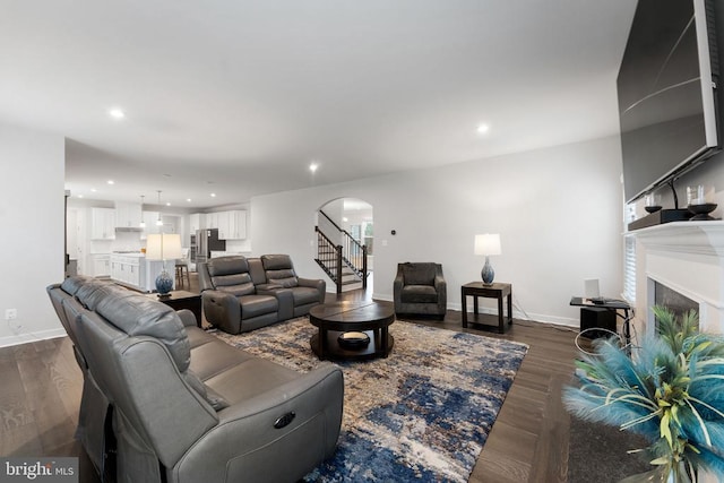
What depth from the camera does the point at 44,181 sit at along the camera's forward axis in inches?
146

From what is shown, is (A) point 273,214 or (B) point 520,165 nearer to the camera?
(B) point 520,165

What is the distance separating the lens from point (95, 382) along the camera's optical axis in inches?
62.4

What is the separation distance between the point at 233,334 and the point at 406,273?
277 cm

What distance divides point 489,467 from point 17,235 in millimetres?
5230

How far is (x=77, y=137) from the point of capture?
3.88 metres

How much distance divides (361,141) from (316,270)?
13.0 ft

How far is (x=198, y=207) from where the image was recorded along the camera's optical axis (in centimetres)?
1130

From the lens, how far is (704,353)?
69 cm

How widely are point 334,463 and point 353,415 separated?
44 centimetres

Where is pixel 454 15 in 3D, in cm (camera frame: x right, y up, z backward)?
(56, 137, -185)

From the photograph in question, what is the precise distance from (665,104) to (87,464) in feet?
11.3

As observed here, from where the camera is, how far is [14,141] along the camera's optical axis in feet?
11.6

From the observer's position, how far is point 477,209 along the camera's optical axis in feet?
16.4

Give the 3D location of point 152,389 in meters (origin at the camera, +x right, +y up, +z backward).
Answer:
(-0.68, -0.48, -0.98)

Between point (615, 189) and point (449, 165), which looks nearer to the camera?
point (615, 189)

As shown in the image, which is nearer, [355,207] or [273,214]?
[273,214]

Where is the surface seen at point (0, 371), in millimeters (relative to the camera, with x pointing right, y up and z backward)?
(-3301, -1188, -2783)

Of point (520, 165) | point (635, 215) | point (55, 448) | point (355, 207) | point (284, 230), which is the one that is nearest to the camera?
point (55, 448)

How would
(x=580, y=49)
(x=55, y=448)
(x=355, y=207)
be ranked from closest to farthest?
(x=55, y=448)
(x=580, y=49)
(x=355, y=207)

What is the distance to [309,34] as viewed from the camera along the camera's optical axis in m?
2.01

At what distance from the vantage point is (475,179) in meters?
5.01

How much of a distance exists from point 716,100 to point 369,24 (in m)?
1.73
